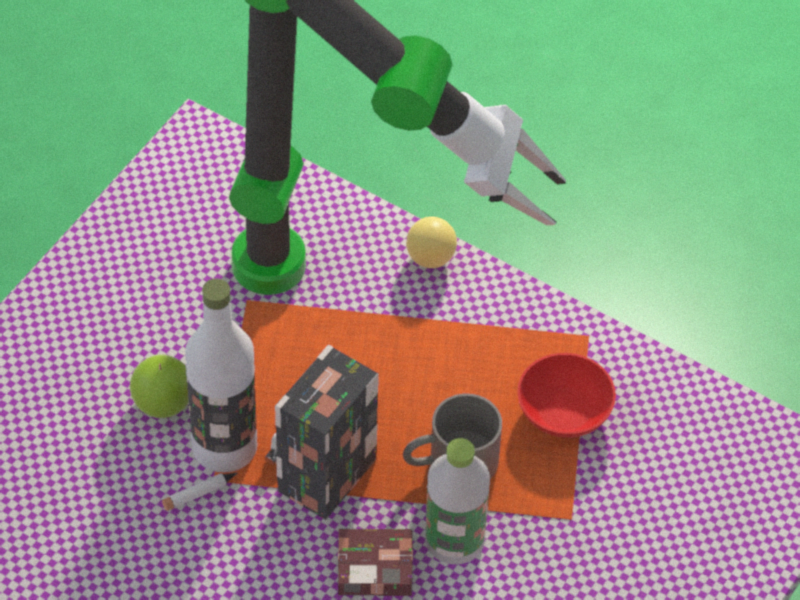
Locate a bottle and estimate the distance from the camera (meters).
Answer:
(457, 504), 3.113 meters

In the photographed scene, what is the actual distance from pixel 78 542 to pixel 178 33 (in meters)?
1.816

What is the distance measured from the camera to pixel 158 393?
3.274m

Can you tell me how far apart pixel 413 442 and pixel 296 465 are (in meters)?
0.139

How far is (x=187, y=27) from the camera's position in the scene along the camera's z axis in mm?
4892

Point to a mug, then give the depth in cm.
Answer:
(462, 423), 330.3 cm

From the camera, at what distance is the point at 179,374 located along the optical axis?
328.6cm

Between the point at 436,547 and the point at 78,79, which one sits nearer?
the point at 436,547

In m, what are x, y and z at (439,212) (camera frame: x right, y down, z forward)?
(0.065, -0.143, 4.660)

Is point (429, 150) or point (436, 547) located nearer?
point (436, 547)

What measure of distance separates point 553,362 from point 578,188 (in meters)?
1.376

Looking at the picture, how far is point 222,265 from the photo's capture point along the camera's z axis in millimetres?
3460

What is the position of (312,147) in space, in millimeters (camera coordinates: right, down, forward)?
(-146, -254, 4737)

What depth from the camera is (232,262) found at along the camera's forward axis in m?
3.432

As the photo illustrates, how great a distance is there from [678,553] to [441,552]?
0.888 ft

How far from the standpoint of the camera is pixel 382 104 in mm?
2992

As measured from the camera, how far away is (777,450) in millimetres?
3314

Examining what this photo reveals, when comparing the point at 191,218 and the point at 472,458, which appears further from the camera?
the point at 191,218

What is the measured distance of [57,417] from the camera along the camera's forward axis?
3.323 m
